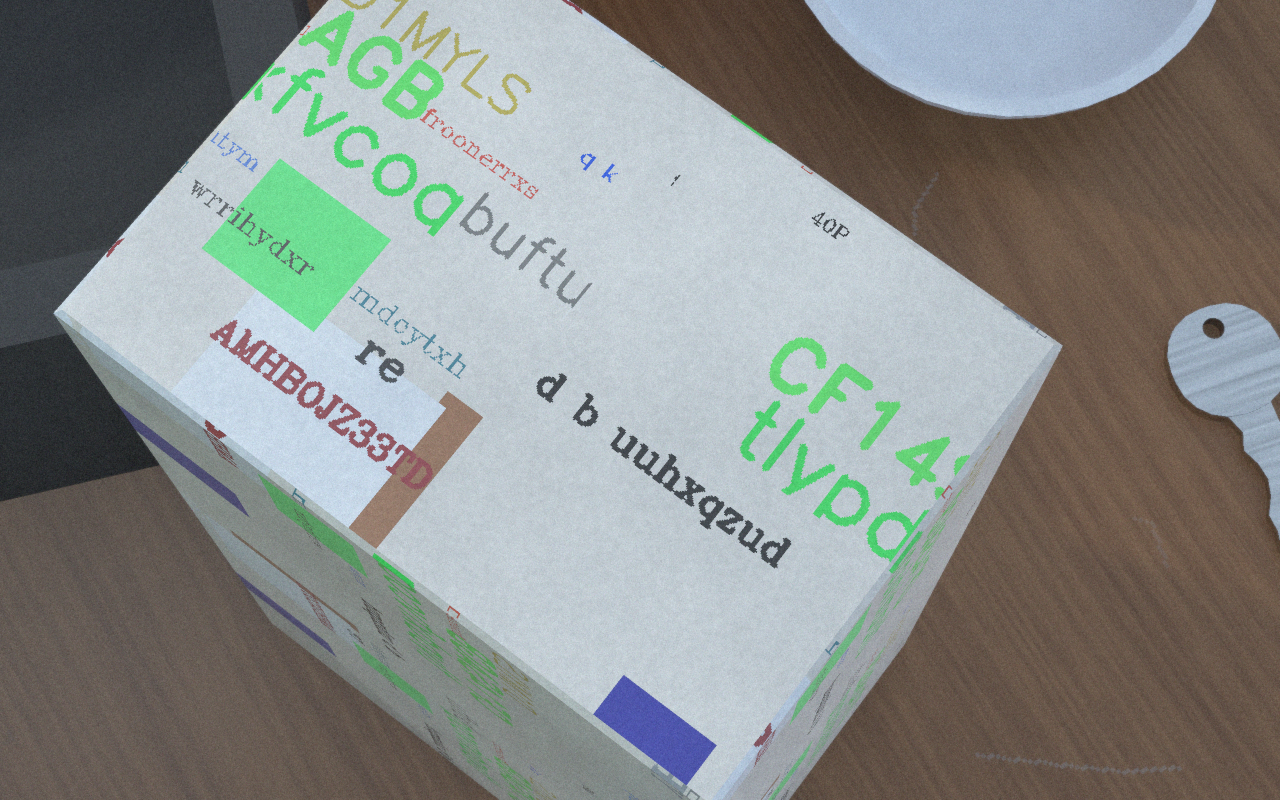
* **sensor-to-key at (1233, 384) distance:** 44.2 cm
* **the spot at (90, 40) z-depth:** 46.2 cm
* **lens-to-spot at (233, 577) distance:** 43.5 cm
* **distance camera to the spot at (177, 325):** 27.0 cm
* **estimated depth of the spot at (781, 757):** 30.7 cm
